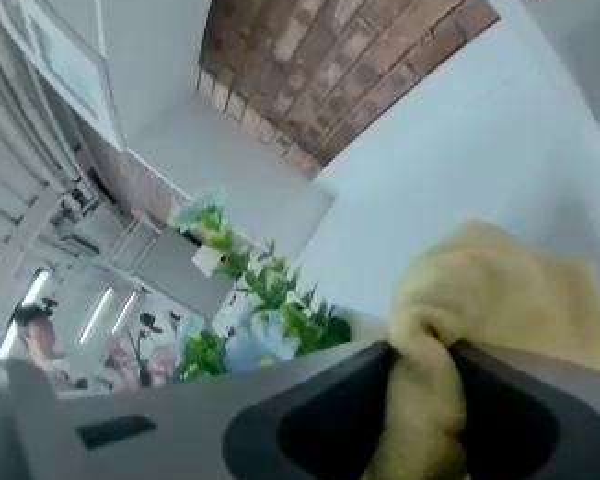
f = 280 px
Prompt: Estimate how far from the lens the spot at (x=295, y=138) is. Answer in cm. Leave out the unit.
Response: 82.1

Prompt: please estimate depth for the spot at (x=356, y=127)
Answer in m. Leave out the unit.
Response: 0.652

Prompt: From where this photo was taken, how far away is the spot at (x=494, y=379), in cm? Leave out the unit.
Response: 6.5

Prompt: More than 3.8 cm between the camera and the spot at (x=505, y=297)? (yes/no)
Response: yes

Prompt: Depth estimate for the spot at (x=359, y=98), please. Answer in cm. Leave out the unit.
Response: 57.1

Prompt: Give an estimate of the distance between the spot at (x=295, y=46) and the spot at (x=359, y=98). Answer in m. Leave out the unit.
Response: 0.185

